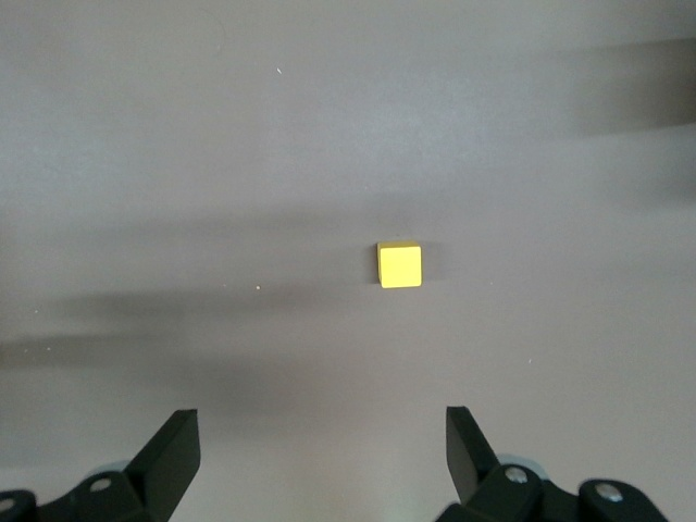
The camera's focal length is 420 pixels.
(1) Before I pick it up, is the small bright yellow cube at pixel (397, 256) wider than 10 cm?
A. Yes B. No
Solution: B
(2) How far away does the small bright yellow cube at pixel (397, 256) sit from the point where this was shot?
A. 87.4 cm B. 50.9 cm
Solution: B
